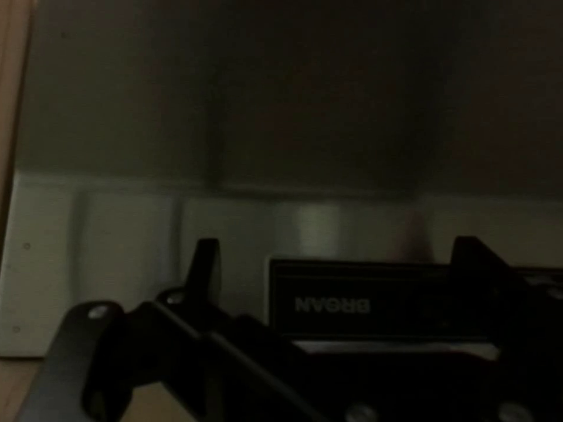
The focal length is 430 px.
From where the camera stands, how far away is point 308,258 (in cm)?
16.8

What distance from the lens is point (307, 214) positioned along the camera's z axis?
0.17 metres

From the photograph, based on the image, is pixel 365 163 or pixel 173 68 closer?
pixel 173 68

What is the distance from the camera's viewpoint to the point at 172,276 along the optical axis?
0.516 feet

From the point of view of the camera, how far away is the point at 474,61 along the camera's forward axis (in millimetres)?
127

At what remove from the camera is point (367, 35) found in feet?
0.38

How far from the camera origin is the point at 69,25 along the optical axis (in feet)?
0.35

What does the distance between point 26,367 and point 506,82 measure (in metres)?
0.18

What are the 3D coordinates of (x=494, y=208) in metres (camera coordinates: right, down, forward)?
(0.090, -0.001, 0.187)

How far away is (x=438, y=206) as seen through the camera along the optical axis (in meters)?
0.18

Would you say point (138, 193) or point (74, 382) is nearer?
point (74, 382)

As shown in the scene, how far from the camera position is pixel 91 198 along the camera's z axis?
0.16 metres

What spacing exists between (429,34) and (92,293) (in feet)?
0.45

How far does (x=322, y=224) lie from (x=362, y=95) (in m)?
0.06

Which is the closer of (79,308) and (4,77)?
(79,308)

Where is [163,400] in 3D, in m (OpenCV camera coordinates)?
(-0.042, 0.067, 0.149)

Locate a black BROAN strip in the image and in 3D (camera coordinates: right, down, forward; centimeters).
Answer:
(329, 323), at (1.8, 4.3, 16.4)

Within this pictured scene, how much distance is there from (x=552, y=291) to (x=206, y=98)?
11.4cm
